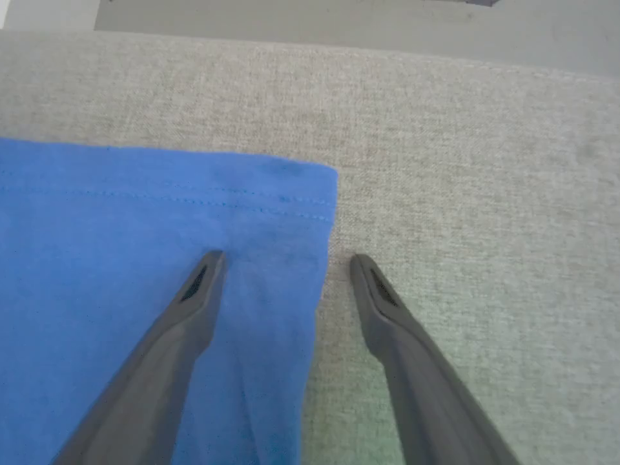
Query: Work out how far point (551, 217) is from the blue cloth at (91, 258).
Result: 174 millimetres
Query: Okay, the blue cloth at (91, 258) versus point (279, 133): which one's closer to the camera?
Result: The blue cloth at (91, 258)
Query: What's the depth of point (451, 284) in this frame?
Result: 122 millimetres
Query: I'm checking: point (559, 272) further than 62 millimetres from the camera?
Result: Yes
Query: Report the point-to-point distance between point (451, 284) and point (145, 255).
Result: 110 millimetres
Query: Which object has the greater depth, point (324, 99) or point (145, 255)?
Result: Point (324, 99)
